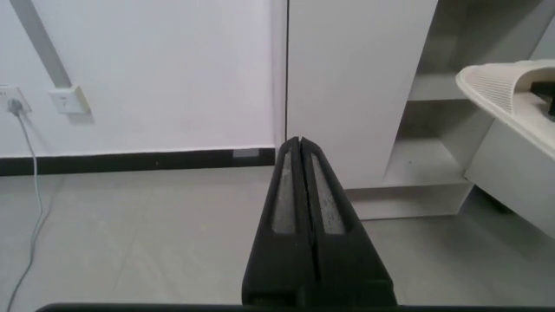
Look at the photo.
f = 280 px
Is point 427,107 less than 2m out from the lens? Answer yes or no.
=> Yes.
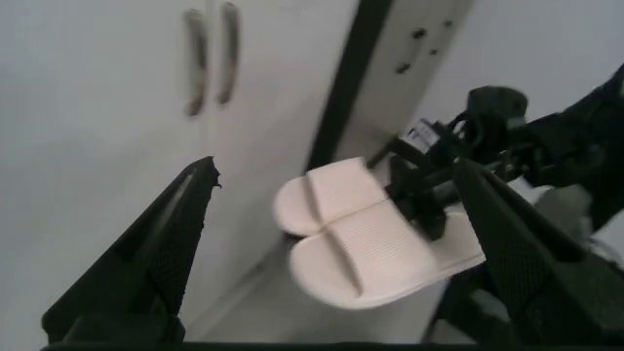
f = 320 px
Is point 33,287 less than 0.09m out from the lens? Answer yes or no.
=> No.
